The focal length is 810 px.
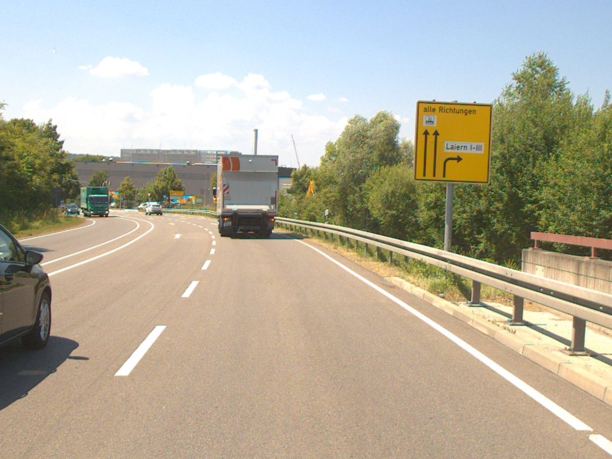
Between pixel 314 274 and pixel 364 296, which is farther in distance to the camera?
pixel 314 274

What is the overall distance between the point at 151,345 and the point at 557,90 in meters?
32.4

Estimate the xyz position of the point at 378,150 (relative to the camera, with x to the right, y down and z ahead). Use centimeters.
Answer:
(601, -623, 6774)

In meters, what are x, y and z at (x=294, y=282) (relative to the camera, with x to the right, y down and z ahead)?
(-0.23, 1.01, 16.28)

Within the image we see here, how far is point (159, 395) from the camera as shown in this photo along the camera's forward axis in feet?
21.7

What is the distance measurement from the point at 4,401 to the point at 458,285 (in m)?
9.20

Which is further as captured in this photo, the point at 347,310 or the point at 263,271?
the point at 263,271

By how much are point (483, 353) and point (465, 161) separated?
13175 millimetres

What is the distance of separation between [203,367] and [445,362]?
7.80 feet

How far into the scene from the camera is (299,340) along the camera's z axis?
925 cm

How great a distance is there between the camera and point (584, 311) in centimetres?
843

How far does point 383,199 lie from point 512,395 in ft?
172

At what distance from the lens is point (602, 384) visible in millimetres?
6747

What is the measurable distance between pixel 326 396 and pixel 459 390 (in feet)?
3.87

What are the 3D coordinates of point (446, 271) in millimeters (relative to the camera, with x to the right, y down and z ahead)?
(2499, 713, 14516)

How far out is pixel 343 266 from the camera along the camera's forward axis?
2075 centimetres

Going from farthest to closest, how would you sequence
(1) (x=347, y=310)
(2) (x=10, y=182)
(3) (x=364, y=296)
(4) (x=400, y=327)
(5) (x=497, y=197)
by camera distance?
(2) (x=10, y=182) > (5) (x=497, y=197) > (3) (x=364, y=296) > (1) (x=347, y=310) > (4) (x=400, y=327)

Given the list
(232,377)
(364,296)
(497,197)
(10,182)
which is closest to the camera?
(232,377)

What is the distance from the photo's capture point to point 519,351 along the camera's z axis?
8.72 m

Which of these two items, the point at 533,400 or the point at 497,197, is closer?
the point at 533,400

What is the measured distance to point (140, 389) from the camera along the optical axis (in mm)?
6894

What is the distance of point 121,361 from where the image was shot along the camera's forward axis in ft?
26.3

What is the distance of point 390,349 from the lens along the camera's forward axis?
28.9 feet
